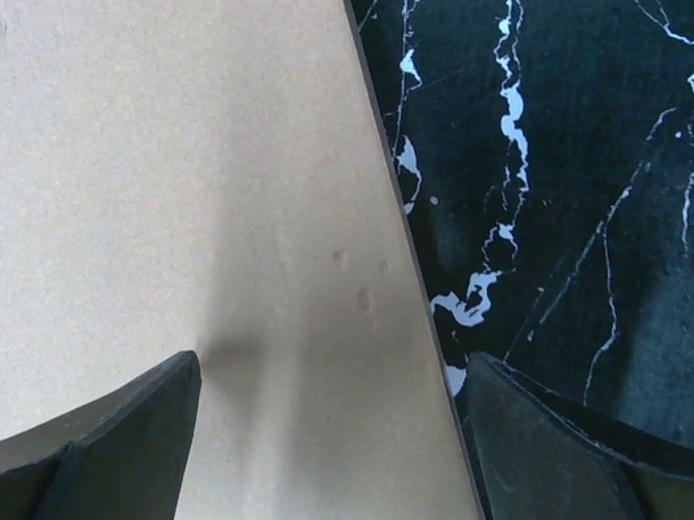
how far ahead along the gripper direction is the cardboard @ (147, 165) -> ~7.0 centimeters
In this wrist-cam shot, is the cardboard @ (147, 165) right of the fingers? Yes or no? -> no
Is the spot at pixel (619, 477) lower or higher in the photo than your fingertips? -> lower
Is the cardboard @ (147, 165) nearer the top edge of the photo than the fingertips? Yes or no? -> yes
